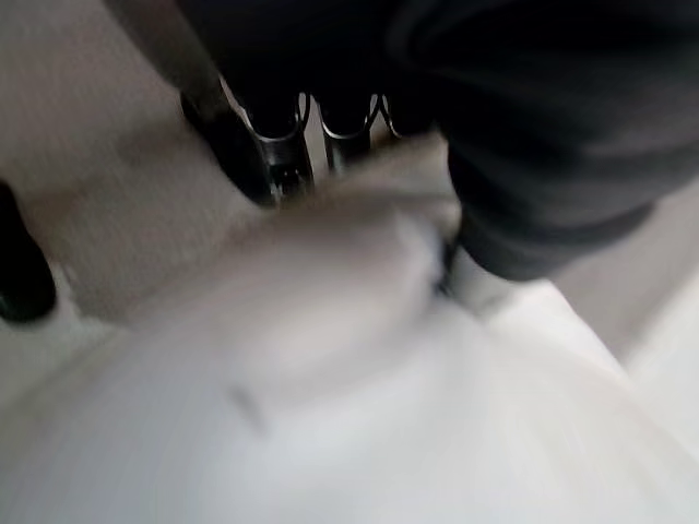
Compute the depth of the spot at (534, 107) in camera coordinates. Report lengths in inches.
2.3 in

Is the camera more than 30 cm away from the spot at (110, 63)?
yes

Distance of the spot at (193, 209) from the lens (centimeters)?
53.3 cm

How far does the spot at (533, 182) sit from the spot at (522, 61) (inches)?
0.9 in

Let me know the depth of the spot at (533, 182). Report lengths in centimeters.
6.9 cm

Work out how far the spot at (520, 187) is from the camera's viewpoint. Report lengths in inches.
2.8 in

